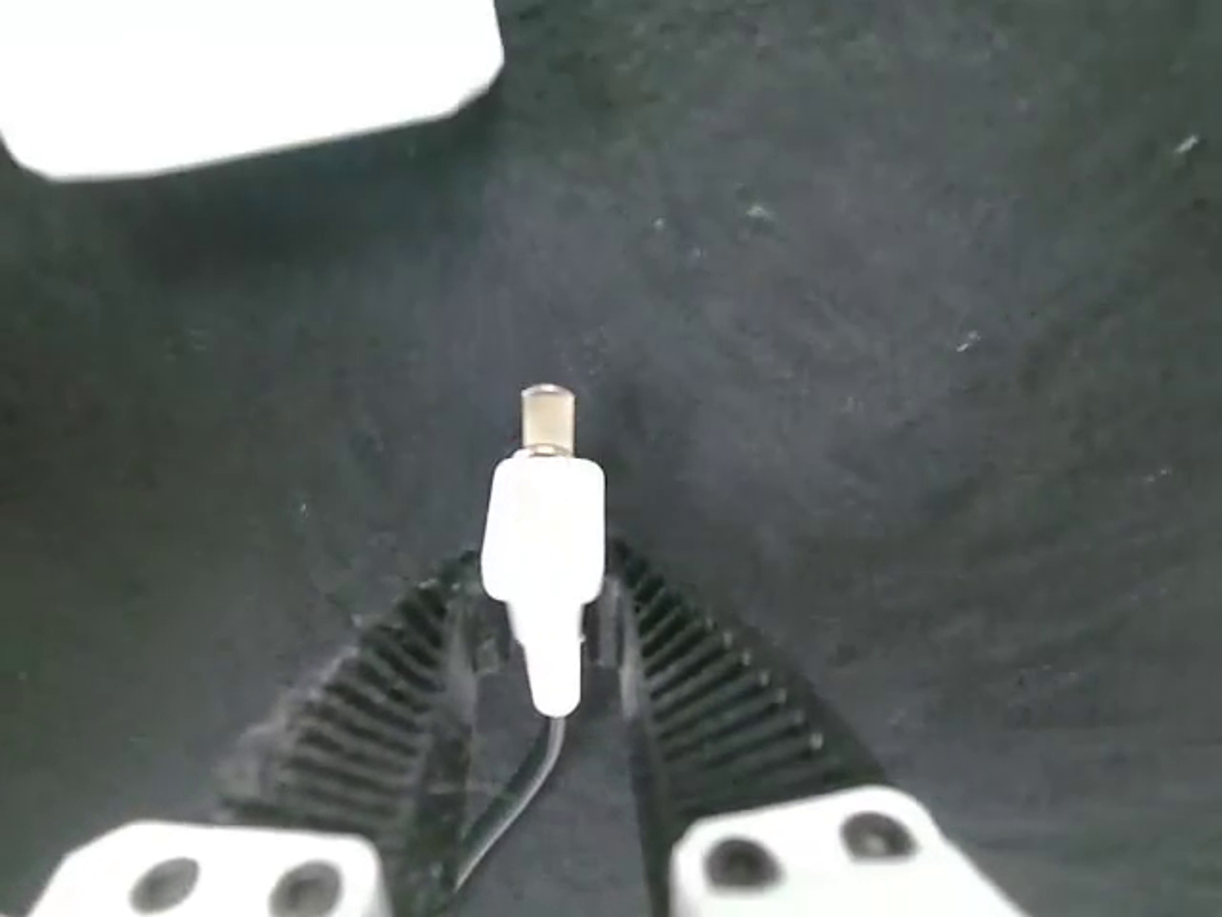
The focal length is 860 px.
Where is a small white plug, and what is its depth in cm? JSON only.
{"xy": [545, 516], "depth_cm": 11.5}
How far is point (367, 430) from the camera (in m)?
0.131
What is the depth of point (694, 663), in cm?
10.0
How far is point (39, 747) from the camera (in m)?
0.159
